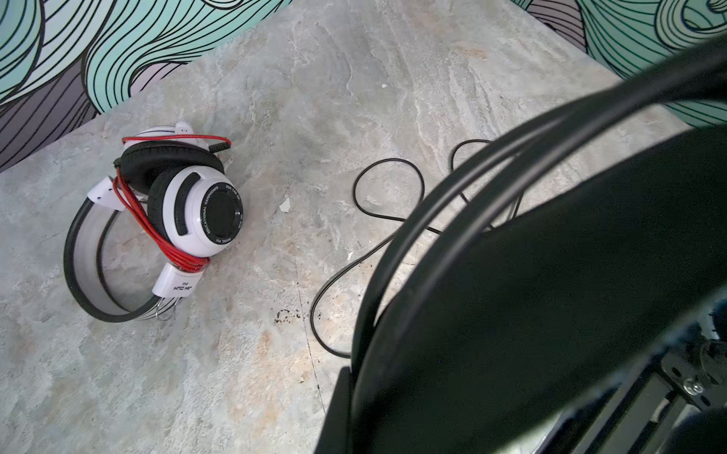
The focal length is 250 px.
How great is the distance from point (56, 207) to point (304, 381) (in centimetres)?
41.4

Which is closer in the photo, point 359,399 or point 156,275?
point 359,399

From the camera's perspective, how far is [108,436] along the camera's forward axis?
0.276m

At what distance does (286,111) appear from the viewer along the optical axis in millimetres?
404

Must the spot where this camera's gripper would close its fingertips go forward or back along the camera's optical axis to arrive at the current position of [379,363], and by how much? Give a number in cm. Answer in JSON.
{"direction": "back", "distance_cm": 3.4}

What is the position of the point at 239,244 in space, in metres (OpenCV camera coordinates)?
(-0.159, 0.013, 0.340)

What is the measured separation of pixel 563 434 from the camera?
11.04 inches

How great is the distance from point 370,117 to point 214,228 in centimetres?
27.1

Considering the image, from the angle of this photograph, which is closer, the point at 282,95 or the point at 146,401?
the point at 146,401

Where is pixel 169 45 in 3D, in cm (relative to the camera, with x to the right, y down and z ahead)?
(-30.9, -28.8, 41.8)

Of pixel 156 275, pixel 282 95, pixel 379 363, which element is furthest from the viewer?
pixel 282 95

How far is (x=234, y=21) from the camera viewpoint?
45.1 centimetres

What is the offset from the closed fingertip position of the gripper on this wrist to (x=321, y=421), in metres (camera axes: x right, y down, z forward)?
(-0.039, 0.143, 0.188)

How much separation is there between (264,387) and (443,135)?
1.316ft

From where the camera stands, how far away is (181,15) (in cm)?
40.3

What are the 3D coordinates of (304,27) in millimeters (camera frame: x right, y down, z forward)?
(-96, -348, 459)

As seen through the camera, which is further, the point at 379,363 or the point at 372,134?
the point at 372,134

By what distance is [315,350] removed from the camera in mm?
302

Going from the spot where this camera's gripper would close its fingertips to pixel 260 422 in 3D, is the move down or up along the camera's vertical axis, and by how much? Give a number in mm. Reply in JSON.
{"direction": "down", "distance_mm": 144}

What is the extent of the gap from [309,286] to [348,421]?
26.4 cm

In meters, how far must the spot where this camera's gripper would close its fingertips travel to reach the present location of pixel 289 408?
0.244

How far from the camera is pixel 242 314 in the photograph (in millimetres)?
314

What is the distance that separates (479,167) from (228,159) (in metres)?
0.395

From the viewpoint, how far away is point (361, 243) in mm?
341

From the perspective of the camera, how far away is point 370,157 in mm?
380

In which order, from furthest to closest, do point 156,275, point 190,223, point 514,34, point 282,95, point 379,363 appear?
point 514,34
point 282,95
point 156,275
point 190,223
point 379,363

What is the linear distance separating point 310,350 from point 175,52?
50.0cm
